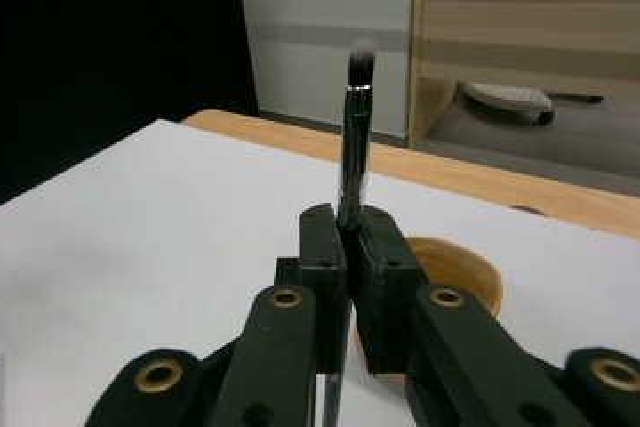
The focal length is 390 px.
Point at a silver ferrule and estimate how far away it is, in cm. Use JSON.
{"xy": [358, 107], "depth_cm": 8.3}
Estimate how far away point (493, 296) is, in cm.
21.4
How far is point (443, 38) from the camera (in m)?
1.312
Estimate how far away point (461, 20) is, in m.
1.255
